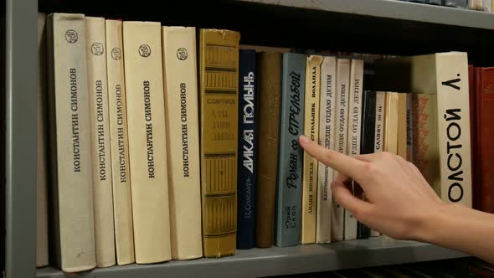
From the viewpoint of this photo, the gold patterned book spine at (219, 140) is 62.7 centimeters away.
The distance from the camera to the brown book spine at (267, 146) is 66.0 centimeters.
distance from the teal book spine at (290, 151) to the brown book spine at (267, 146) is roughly 2.3 centimeters
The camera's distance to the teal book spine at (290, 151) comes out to 66.4 centimeters.
